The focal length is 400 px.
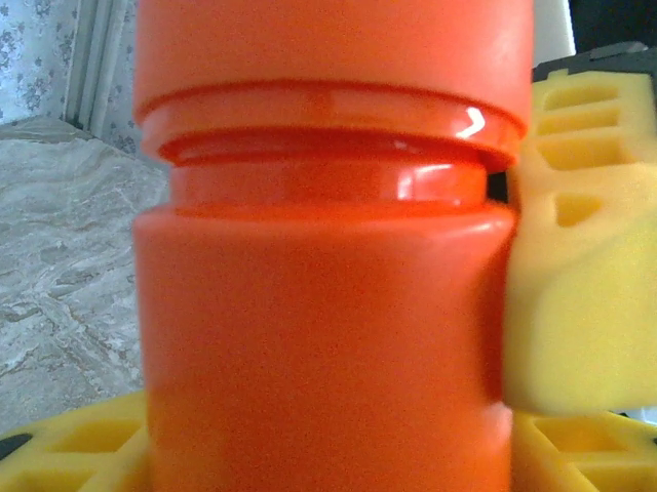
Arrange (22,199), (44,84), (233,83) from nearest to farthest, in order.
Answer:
(233,83) → (22,199) → (44,84)

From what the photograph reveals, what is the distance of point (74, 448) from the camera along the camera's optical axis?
2.45 inches

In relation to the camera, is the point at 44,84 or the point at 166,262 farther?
the point at 44,84

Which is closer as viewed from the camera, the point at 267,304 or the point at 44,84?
the point at 267,304

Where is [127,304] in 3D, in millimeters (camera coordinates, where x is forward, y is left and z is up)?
(403, 207, -59)

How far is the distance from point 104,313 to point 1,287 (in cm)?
8.5

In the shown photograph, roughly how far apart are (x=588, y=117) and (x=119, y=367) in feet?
1.265

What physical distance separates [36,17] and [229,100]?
2.147 feet

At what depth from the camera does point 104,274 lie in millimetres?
418

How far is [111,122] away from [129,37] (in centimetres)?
14.2

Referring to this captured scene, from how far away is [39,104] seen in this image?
577mm

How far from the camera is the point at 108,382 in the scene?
333mm

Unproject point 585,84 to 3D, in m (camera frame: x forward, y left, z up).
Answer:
(0.071, -0.045, 0.029)

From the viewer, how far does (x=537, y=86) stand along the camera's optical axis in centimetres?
7.8

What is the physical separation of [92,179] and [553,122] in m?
0.586

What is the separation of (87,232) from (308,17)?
0.503 m

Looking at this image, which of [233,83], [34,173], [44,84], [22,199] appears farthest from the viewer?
[44,84]

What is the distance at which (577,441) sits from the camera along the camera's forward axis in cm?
6.7

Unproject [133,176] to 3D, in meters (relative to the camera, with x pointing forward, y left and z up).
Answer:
(0.577, 0.287, 0.101)

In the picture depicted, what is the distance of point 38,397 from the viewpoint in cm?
30.1

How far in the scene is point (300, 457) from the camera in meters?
0.037

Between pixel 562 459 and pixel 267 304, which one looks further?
pixel 562 459

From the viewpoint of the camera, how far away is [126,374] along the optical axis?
34.6 cm
